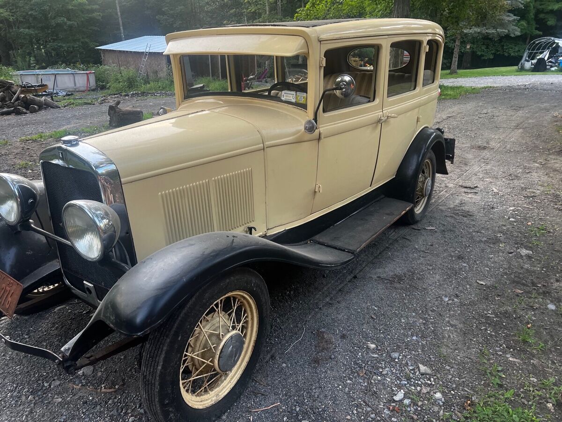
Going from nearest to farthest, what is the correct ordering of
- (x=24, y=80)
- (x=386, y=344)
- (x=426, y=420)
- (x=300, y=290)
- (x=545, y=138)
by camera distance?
(x=426, y=420) → (x=386, y=344) → (x=300, y=290) → (x=545, y=138) → (x=24, y=80)

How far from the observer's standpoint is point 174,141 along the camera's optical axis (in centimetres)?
242

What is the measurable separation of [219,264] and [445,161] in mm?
3729

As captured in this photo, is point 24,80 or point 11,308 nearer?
point 11,308

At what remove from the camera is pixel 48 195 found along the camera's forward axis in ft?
8.36

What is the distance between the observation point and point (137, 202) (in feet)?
7.25

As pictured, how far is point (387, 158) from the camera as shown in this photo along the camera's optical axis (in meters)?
3.93

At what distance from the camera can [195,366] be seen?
219 centimetres

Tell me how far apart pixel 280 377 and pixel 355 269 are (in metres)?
1.48

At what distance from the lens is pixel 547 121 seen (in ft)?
30.6

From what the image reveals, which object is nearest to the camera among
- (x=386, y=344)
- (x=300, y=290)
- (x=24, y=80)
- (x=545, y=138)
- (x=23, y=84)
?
(x=386, y=344)

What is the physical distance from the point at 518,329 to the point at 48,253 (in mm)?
3442

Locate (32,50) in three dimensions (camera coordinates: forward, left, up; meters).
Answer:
(32.00, 20.11, 12.98)

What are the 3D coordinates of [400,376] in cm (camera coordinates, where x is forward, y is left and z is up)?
(252, -76, -105)

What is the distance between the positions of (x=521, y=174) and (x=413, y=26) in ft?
11.8

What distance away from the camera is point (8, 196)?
2.53m

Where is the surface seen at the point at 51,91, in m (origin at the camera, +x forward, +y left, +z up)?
(19.20, 11.14, 5.79)

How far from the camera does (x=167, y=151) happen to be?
7.67ft

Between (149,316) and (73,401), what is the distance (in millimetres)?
1120

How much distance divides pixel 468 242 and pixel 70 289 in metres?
3.74

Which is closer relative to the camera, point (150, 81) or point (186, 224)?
point (186, 224)

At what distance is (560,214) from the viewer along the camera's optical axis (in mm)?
4719

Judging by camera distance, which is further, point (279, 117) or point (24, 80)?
point (24, 80)
